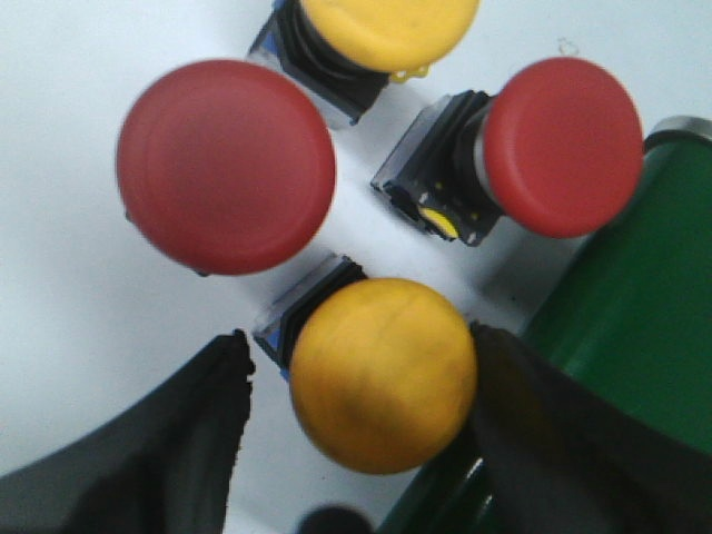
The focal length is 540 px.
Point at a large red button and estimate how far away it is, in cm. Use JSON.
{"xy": [226, 168], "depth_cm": 9.5}
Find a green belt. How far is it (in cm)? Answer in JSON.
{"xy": [635, 323], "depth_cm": 13.0}
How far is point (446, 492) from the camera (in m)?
0.12
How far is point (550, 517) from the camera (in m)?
0.08
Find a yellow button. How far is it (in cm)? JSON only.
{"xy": [384, 373], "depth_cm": 10.6}
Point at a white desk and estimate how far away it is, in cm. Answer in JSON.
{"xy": [67, 90], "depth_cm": 15.6}
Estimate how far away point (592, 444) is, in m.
0.07
